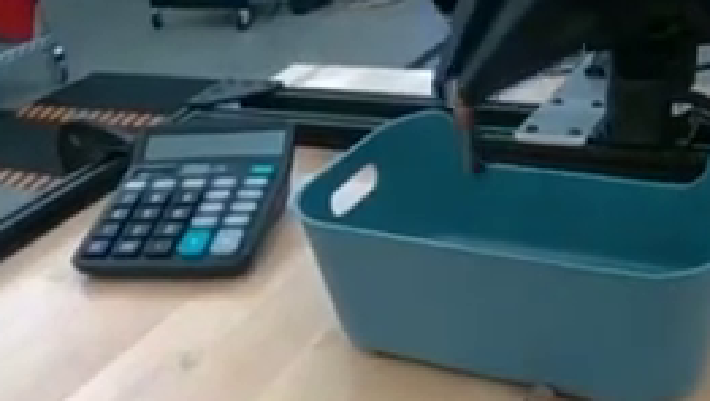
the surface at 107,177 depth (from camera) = 0.67 m
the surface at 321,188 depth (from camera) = 0.45 m
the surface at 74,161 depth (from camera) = 0.71 m
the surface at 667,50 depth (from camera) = 0.55 m
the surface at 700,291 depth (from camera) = 0.34 m
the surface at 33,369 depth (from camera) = 0.47 m
